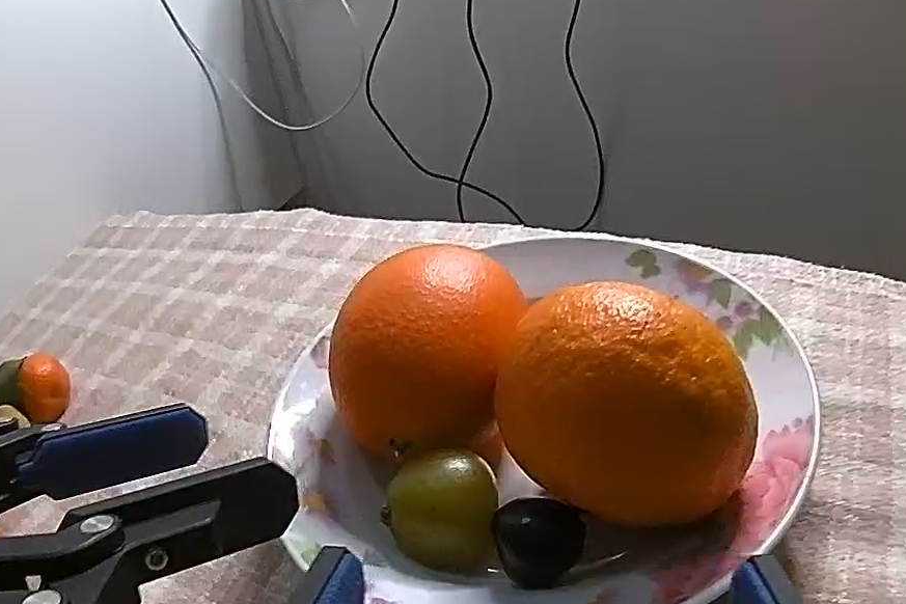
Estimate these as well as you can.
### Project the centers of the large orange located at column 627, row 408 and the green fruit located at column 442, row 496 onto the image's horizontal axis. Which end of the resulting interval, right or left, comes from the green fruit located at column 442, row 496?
Left

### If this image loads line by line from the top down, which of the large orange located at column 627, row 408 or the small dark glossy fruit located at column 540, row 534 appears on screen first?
The large orange

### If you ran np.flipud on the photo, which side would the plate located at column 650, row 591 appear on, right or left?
Right

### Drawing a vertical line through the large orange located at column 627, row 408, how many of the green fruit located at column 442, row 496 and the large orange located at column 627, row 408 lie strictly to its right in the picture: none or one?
None

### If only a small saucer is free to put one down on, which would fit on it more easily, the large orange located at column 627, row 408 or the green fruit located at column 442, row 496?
The green fruit

